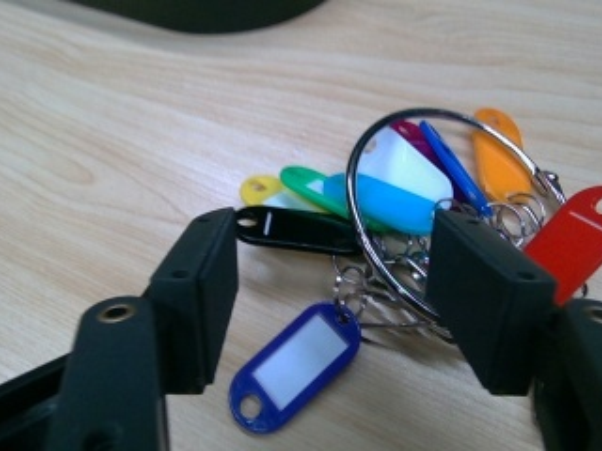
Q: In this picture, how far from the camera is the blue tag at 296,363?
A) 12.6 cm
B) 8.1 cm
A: A
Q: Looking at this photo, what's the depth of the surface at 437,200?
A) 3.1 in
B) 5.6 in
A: B
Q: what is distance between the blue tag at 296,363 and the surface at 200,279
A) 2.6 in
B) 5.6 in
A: A
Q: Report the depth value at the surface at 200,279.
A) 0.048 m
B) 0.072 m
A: B
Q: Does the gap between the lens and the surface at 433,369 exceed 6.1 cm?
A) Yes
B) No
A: A
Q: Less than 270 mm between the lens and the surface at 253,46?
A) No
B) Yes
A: B
